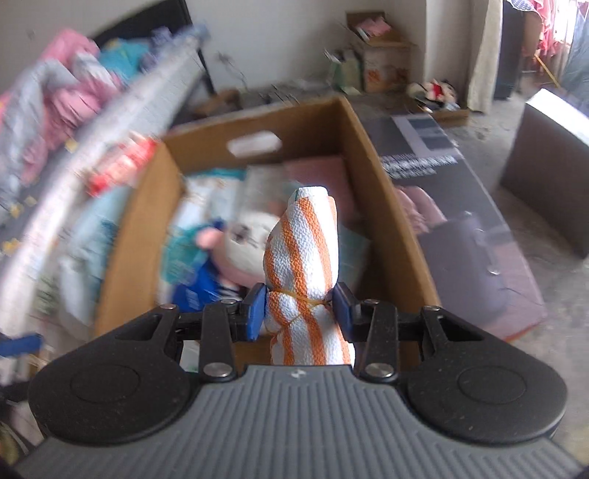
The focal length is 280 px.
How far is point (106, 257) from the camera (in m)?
0.26
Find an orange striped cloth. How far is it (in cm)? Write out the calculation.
Location: (301, 247)
Endpoints: (265, 283), (337, 274)
Apparent size = sqrt((337 - 265)**2 + (283 - 274)**2) = 73 px
Actual size ~ 3.5 cm
Depth = focal length * actual size / apparent size = 280 * 3.5 / 73 = 13.4 cm
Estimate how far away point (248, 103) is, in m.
1.62
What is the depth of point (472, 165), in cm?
103.5
